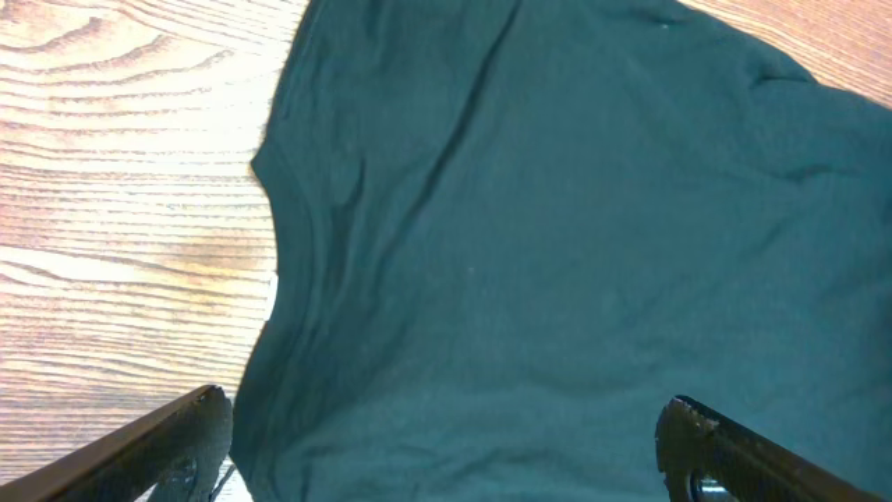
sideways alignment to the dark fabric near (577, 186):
right: 9 centimeters
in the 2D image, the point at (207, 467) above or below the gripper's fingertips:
below
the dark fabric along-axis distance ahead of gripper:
24 centimeters
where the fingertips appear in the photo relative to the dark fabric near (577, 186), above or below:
below
